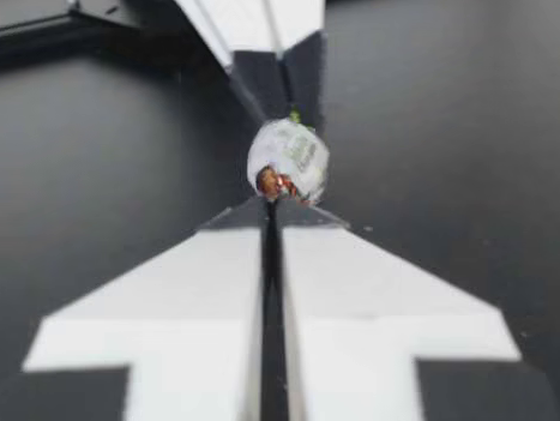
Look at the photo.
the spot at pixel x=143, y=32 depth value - 56.0 centimetres
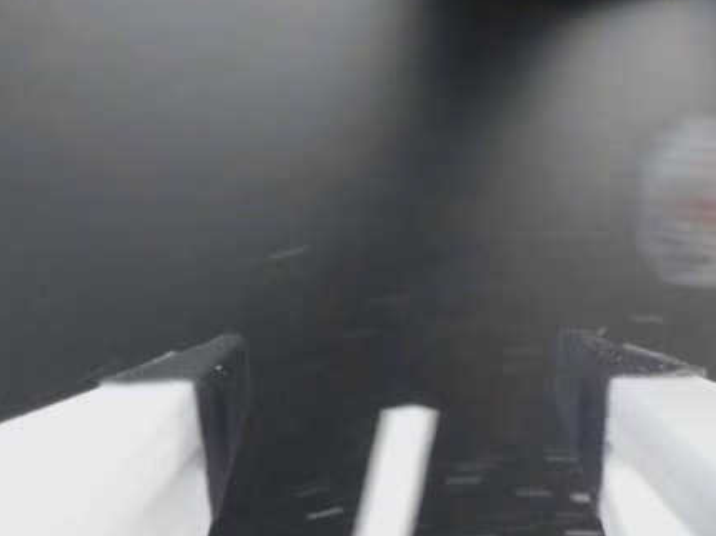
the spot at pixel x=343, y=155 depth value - 39.5 centimetres
